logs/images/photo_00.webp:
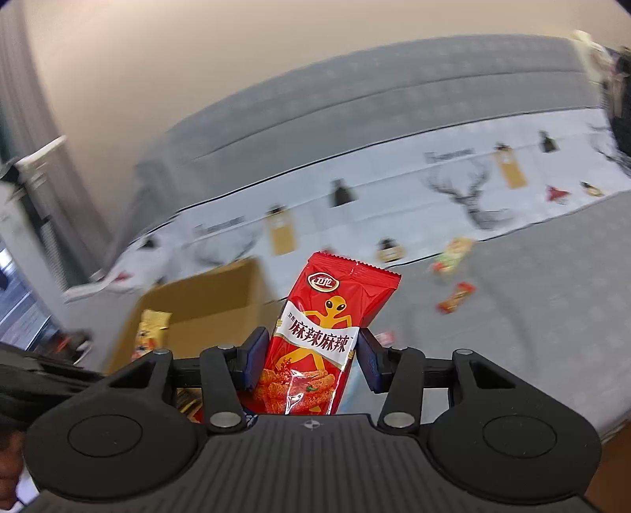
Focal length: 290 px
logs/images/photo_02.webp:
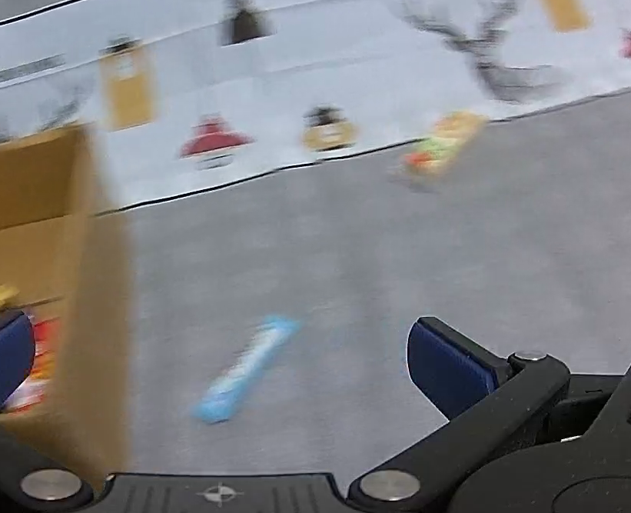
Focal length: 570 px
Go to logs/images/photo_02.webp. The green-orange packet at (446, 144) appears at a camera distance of 58.7 centimetres.
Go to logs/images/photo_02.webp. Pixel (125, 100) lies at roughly 69.8 centimetres from the camera.
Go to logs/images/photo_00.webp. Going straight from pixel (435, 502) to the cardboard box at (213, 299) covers 60.1 centimetres.
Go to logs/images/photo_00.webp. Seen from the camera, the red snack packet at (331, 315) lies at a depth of 15.0 centimetres.
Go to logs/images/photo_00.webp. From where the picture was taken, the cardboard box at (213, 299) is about 58.8 centimetres away.
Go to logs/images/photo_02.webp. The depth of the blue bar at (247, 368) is 44.8 centimetres.
